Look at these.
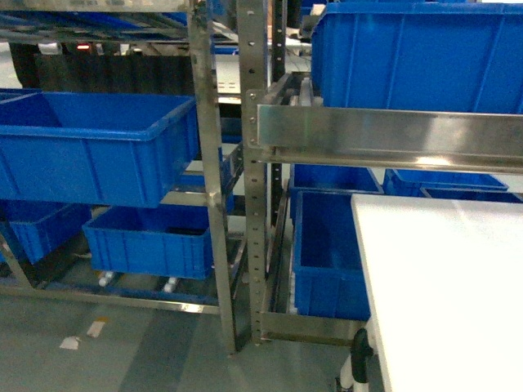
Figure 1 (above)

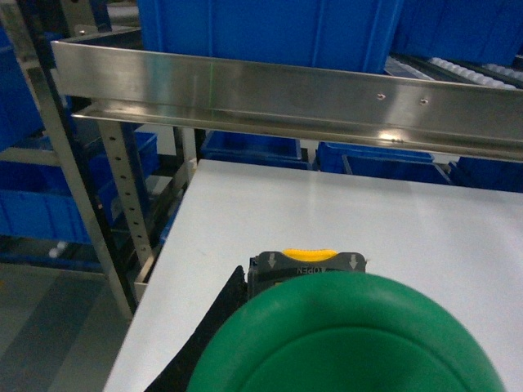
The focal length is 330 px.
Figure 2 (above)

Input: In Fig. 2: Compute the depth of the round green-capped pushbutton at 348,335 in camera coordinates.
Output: Around 7cm.
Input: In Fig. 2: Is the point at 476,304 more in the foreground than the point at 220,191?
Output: Yes.
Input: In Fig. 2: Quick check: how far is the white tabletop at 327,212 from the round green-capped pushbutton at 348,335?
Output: They're about 42cm apart.
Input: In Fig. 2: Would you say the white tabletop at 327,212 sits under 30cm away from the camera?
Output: No.
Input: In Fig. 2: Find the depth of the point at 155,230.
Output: I'd estimate 89cm.
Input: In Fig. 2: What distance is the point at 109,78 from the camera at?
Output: I'd estimate 44cm.
